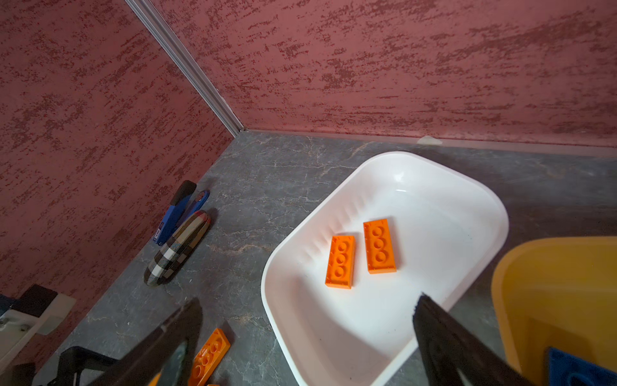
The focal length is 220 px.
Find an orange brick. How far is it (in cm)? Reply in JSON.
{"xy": [380, 253], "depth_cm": 26.8}
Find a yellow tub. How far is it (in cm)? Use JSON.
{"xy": [553, 290], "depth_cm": 19.1}
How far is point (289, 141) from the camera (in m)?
0.533
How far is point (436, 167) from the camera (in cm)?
24.6
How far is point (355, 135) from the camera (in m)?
0.456
